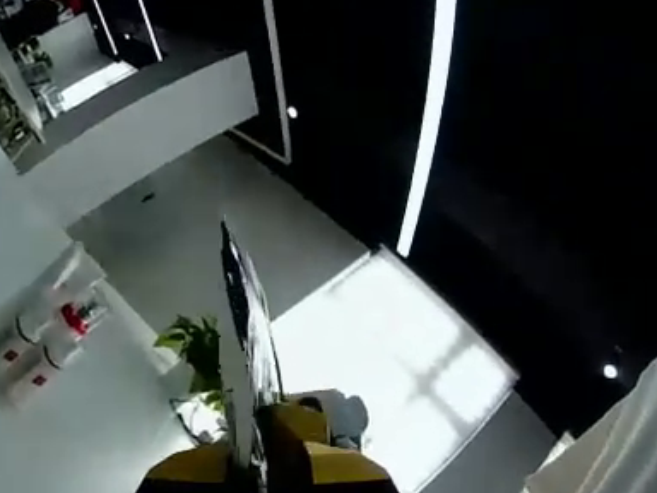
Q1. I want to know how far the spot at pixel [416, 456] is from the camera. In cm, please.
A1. 227.9

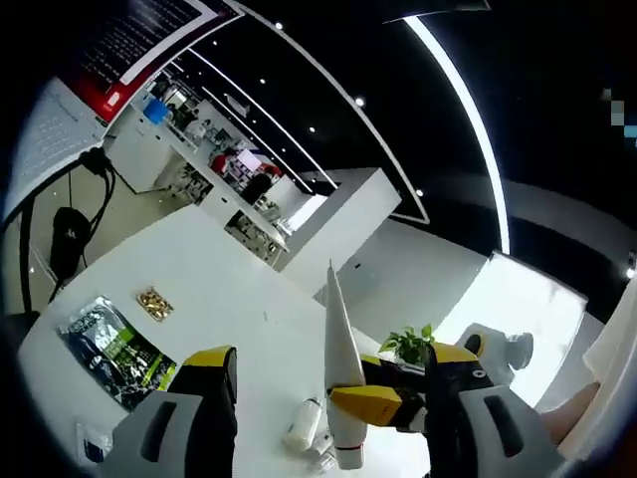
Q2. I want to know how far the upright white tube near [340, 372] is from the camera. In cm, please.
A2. 12.7

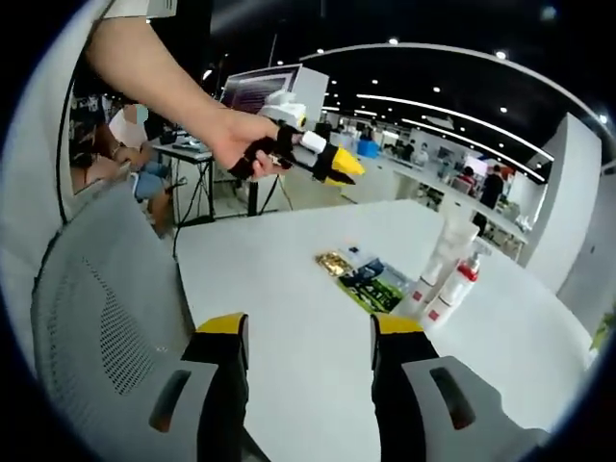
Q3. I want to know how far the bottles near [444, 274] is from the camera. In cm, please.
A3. 25.5

